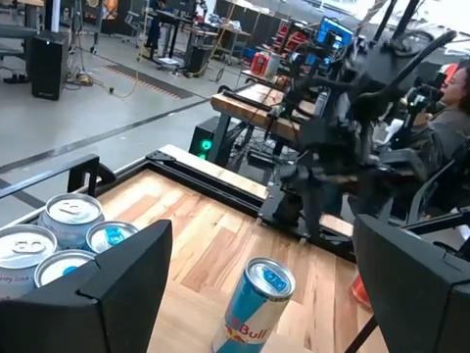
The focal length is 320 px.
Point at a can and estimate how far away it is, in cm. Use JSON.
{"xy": [254, 304], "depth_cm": 30.5}
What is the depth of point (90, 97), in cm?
364.2
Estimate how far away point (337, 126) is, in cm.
36.7
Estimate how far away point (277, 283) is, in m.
0.31
